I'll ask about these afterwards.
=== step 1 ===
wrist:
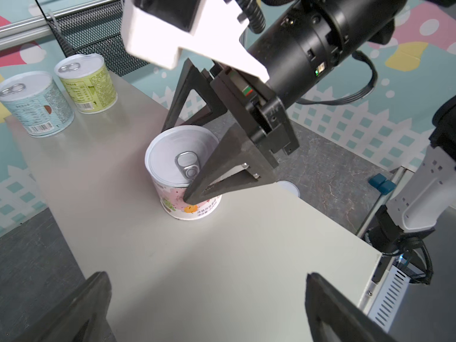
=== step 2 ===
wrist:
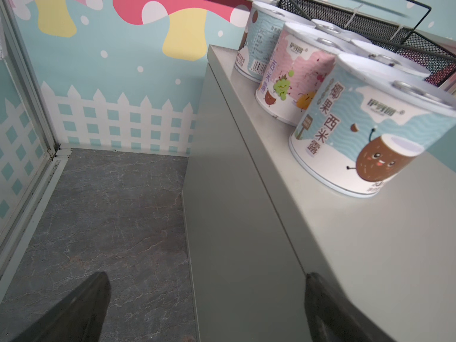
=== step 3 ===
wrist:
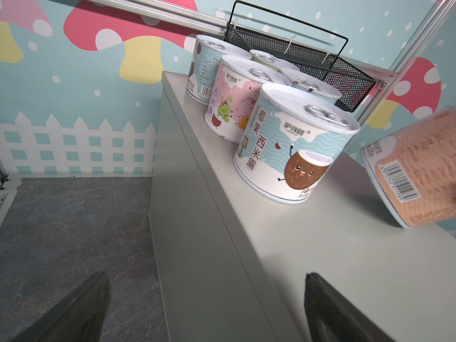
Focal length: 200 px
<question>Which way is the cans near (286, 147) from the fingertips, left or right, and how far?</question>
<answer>It comes to 5.7 centimetres right.</answer>
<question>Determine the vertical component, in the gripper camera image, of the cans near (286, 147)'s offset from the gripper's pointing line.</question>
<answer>I'd say 4.0 centimetres up.</answer>
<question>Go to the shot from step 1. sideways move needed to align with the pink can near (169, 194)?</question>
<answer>3.1 centimetres left, approximately.</answer>
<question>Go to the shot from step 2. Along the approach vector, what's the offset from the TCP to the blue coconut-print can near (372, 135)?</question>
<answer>4.7 centimetres in the pointing direction.</answer>
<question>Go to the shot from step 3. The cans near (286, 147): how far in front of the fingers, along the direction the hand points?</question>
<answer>6.6 centimetres ahead.</answer>
